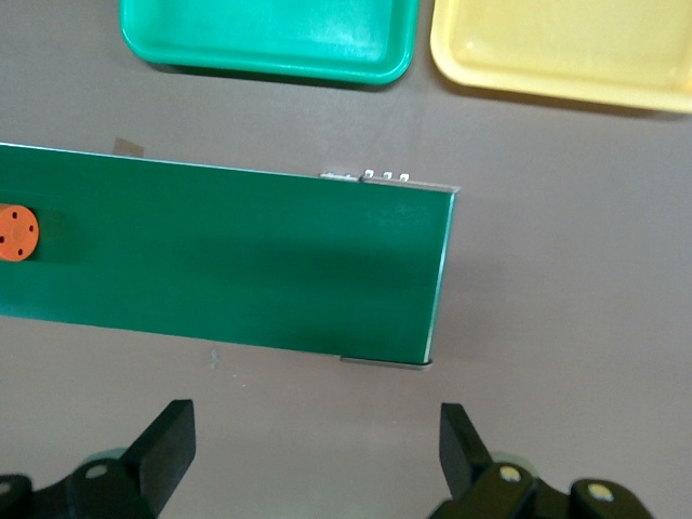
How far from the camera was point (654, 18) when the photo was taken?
36.2 cm

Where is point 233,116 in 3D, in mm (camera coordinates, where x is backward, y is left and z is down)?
(-392, 109, -136)

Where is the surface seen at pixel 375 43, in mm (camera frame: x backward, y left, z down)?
(-373, -24, -195)

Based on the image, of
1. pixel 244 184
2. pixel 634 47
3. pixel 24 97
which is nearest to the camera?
pixel 244 184

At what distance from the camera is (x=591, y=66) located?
0.372 metres

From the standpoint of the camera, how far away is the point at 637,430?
447 mm

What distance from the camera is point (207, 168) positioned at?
33.3 cm

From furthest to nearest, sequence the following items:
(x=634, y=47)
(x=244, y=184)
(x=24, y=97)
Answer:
(x=24, y=97), (x=634, y=47), (x=244, y=184)

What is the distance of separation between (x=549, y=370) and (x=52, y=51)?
57.8 centimetres

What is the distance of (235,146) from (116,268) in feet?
0.501

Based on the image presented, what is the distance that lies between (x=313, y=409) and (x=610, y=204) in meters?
0.365

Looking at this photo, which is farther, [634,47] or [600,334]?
[600,334]

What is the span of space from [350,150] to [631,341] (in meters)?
0.345

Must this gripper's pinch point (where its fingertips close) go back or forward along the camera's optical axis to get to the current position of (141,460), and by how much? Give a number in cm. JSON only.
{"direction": "back", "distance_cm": 5.1}

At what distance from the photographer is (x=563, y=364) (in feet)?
1.423

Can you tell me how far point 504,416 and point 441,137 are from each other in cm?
30.0

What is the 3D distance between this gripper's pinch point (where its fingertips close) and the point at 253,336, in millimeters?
210

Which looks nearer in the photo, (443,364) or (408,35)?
(408,35)

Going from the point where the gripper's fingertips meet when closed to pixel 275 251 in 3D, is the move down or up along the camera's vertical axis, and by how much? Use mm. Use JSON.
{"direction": "up", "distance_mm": 68}

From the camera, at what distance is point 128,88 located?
0.389 meters

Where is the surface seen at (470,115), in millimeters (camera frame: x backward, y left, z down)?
(-385, -113, -135)

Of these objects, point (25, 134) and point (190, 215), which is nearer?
point (190, 215)

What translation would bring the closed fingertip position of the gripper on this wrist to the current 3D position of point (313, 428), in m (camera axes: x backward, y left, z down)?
(-0.295, 0.028, 0.124)

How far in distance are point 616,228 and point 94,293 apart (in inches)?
19.06

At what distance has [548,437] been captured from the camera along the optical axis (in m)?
0.452

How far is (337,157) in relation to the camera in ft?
1.302

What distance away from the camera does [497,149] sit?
0.390 metres
